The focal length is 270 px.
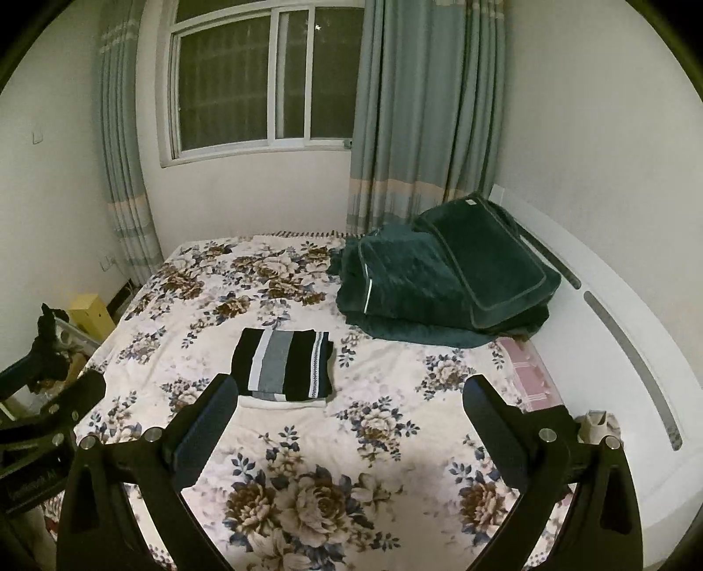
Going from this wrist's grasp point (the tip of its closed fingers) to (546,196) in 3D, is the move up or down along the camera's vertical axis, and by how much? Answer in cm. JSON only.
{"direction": "up", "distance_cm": 38.8}

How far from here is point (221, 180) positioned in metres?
1.38

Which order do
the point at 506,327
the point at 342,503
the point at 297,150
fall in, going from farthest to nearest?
1. the point at 297,150
2. the point at 506,327
3. the point at 342,503

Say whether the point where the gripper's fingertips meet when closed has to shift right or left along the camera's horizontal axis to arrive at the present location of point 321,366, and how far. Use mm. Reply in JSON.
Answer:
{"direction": "left", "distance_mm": 95}

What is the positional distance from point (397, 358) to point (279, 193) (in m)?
1.15

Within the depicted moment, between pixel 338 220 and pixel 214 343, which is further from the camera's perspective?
pixel 338 220

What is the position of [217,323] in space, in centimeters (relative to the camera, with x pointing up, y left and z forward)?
(-9.7, 46.9, 85.6)

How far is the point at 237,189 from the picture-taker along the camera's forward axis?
1426mm

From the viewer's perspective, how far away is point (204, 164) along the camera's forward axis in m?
1.32

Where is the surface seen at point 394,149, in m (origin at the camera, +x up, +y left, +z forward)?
(0.770, -0.207, 1.313)

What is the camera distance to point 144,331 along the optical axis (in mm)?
769

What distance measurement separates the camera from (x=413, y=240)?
39.72 inches

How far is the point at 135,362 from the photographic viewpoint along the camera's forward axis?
0.65 meters

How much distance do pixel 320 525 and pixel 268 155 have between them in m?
1.60

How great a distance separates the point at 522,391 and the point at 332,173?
1.36m

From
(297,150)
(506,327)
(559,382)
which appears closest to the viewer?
(559,382)

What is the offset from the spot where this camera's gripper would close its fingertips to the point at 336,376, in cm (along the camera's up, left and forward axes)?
(-18.5, 5.3, 60.0)

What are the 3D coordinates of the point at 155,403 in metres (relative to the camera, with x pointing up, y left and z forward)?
(-0.293, 0.537, 0.560)

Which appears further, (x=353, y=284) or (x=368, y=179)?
(x=368, y=179)

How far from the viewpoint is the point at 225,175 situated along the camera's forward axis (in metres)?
1.37

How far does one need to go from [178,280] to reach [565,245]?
4.884 feet

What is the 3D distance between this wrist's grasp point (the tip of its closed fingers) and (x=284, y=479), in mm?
516

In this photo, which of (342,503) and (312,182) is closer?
(342,503)

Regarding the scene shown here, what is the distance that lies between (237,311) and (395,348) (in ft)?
1.82

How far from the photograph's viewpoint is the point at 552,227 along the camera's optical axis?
0.75 meters

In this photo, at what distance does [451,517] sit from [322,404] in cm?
41.7

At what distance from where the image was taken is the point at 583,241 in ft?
1.98
